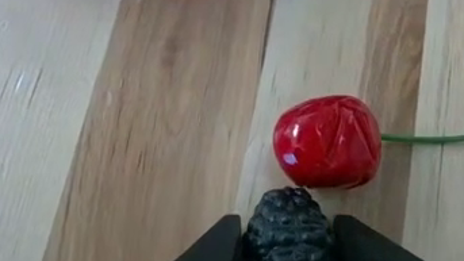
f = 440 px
The red cherry located at (325, 135): how wide? I need it in centimeters. Leave out the unit. 2.5
